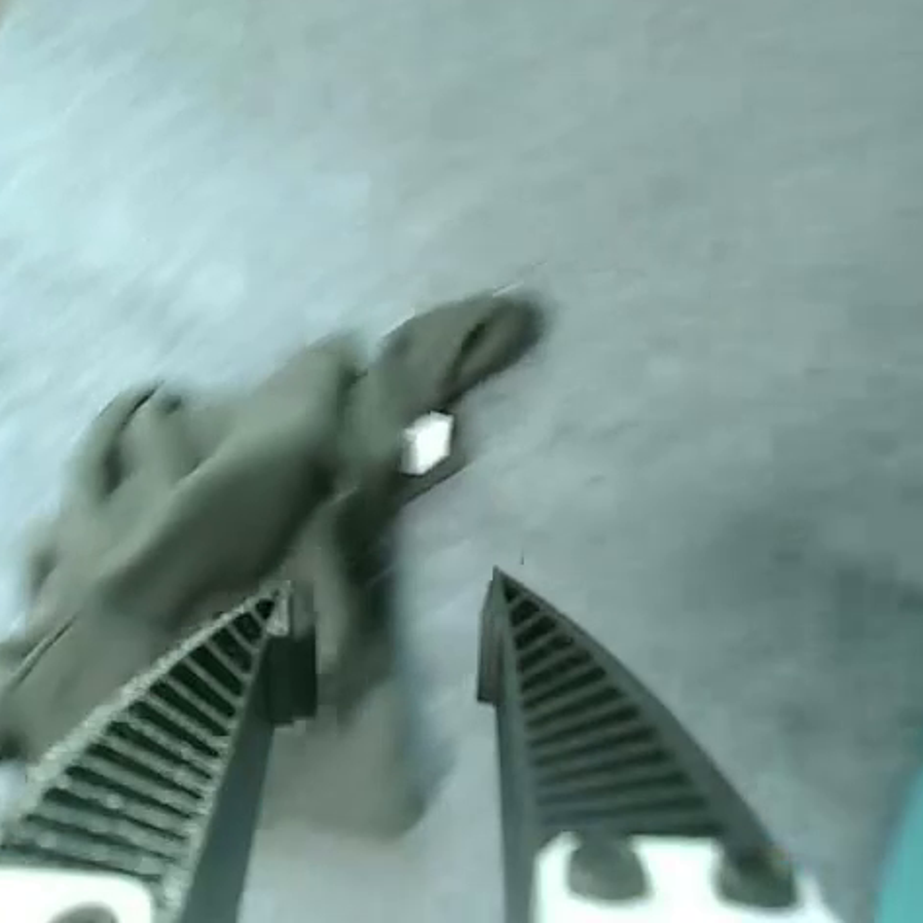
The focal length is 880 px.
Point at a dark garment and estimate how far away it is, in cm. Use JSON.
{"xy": [197, 503], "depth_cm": 24.4}
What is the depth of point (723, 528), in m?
0.281
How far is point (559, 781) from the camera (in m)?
0.089
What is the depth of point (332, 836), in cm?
28.4
